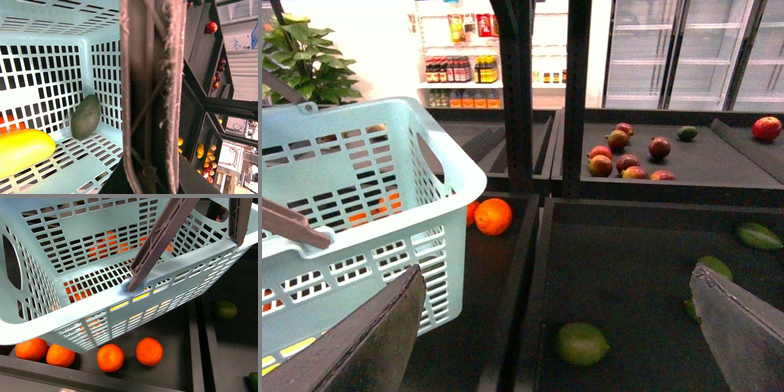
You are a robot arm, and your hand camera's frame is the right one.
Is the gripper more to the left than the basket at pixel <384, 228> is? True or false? false
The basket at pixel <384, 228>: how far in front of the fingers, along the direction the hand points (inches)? Looks like 4.6 in.
